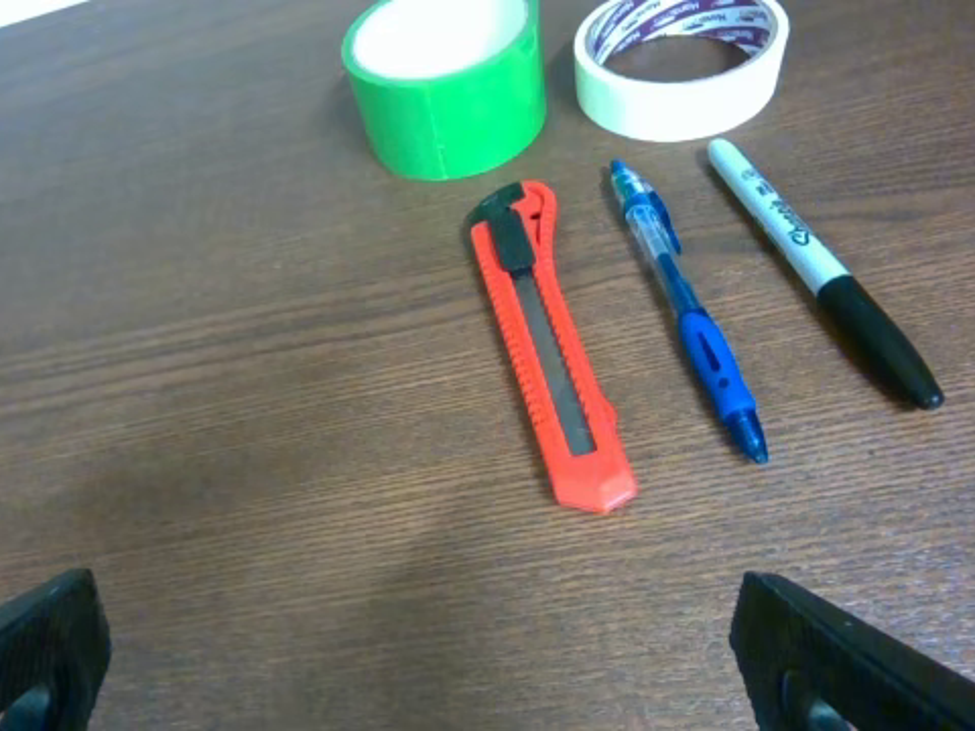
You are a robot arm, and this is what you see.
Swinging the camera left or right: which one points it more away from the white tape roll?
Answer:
left
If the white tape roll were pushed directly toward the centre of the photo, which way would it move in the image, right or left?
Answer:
left
